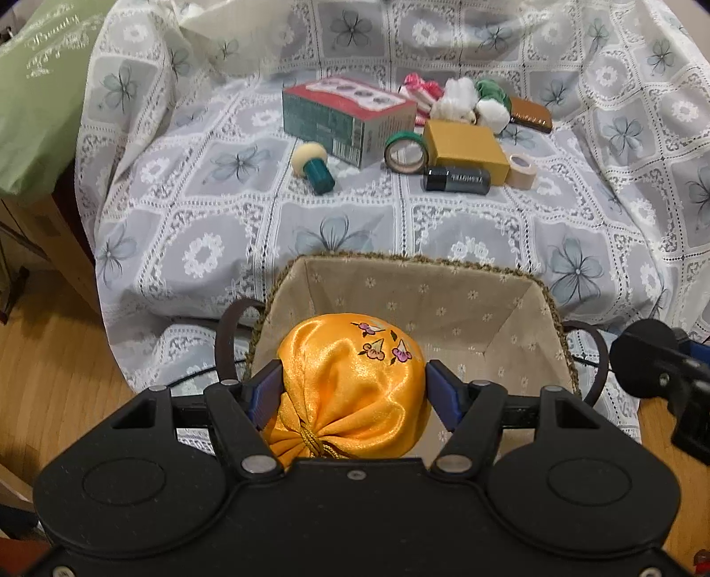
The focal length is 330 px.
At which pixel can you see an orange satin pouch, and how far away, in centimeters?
[351,382], 12.9 centimeters

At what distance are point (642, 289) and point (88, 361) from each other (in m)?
1.31

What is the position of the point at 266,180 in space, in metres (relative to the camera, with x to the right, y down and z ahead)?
(-0.097, -0.115, 0.331)

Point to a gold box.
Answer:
(464, 144)

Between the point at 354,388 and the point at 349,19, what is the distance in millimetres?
555

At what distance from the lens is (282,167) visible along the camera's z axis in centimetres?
34.9

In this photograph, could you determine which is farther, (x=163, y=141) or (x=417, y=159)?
(x=163, y=141)

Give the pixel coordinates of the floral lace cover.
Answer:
[222, 213]

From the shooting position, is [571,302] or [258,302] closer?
[258,302]

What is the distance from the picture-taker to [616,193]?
0.35 meters

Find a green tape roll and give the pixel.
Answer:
(406, 151)

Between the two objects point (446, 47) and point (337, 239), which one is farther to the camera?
point (446, 47)

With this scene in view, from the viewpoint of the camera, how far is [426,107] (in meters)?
0.40

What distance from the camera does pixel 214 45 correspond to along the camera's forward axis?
43.6 centimetres

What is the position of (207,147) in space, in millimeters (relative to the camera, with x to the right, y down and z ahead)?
(-193, -183, 368)

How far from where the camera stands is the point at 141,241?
29.2 cm

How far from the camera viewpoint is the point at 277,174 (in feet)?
1.12

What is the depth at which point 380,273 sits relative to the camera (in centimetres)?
27.9

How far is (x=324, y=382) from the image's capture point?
0.429ft

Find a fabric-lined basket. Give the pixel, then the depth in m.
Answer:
[426,266], 0.276 m

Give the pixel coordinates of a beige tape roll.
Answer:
[522, 171]

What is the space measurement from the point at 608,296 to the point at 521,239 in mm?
120

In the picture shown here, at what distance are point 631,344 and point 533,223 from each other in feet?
0.72
